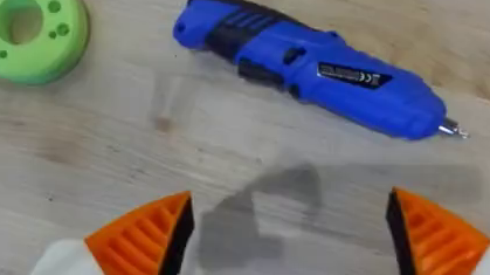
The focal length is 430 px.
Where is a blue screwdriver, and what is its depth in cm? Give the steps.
Position in the image: (305, 75)
Edges: (310, 104), (337, 35)
Size in the image = sqrt((337 - 310)^2 + (104 - 35)^2) = 74 px
True size ≈ 5.2 cm
Depth = focal length * true size / size in the image = 430 * 5.2 / 74 = 30.2 cm
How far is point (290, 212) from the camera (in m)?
0.335
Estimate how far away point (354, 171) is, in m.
0.335
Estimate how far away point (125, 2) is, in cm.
34.4
